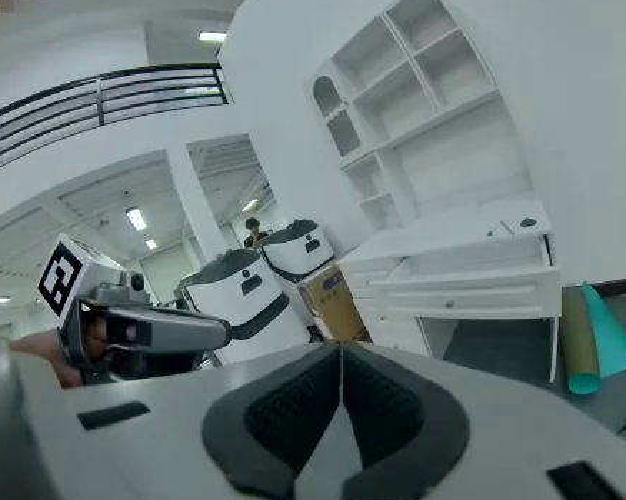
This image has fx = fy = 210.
whats closer to the camera point <286, 339> or point <443, 199>
point <443, 199>
In three-dimensional space, how far apart are point <275, 139> and point <443, 199>? (in meters) Leave out the unit.
1.7
Find the distance between point <275, 139> and the camera. (in meters) Leave out the unit.
2.1
Identify whichever of point <232, 287> and point <306, 312> lies farther from the camera.
point <306, 312>
